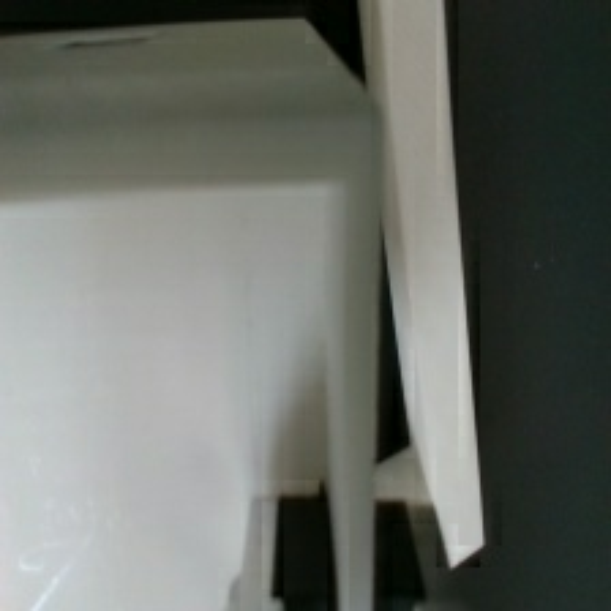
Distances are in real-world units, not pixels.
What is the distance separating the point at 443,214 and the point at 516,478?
111 mm

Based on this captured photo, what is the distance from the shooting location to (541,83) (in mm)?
179

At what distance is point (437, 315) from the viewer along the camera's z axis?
163mm

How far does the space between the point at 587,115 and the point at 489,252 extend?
51 millimetres

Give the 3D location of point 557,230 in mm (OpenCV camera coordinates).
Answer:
(111, -18, 194)

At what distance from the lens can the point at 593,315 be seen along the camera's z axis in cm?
20.6

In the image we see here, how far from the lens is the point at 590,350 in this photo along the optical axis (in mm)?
210

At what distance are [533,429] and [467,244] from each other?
0.070 m

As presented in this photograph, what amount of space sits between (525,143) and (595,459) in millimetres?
109

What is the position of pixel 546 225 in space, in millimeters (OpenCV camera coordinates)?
(106, -19, 193)

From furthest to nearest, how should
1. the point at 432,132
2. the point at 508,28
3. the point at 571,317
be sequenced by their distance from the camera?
the point at 571,317
the point at 508,28
the point at 432,132

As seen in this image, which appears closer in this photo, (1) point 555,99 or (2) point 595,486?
(1) point 555,99

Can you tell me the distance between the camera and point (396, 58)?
0.142 meters

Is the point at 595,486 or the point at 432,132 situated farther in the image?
the point at 595,486

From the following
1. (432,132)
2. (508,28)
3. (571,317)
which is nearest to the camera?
(432,132)

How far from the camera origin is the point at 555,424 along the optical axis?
0.707ft

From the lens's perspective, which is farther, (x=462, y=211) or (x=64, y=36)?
(x=462, y=211)

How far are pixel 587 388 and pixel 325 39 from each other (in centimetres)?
16.2

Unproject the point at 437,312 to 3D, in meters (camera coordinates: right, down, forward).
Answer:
(0.048, 0.002, 0.163)

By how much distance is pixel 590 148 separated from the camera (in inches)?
7.41

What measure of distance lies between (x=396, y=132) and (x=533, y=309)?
0.098 meters

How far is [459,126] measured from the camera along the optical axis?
0.582 feet

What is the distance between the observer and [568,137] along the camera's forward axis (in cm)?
18.6
